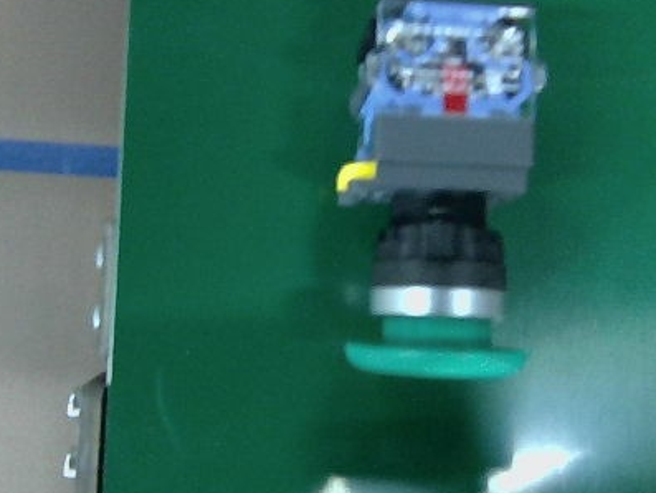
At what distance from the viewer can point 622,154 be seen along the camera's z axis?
0.601 ft

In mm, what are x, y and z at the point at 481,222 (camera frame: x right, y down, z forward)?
(33, -5, 166)

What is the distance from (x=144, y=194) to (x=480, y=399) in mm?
92

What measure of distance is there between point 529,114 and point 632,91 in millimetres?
36

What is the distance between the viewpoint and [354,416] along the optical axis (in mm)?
179

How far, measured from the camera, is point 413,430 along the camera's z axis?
0.180 meters

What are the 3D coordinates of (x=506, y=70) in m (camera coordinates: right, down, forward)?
(0.038, -0.037, 0.163)

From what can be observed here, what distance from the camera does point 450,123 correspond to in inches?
6.25

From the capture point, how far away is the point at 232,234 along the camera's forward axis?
0.577 ft

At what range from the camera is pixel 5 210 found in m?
0.244

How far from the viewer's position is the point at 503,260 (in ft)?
0.546

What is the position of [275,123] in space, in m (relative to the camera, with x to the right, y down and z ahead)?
(-0.012, -0.028, 0.176)

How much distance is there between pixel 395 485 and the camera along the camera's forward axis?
0.590 ft

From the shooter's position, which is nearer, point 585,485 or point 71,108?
point 585,485

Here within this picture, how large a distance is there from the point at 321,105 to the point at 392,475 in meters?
0.089

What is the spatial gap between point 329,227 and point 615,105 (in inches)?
2.94

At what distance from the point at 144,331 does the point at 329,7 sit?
8.5cm

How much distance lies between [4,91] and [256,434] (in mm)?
143

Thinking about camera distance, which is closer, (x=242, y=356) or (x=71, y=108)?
(x=242, y=356)

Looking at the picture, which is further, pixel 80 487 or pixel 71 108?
pixel 71 108

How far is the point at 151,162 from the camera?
17.4 centimetres
